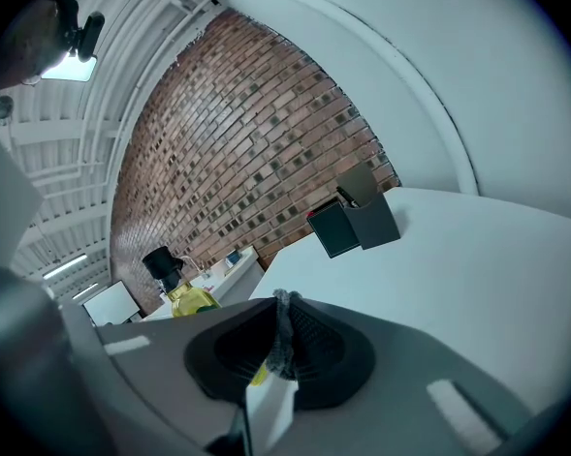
the bottle camera range:
5 inches.
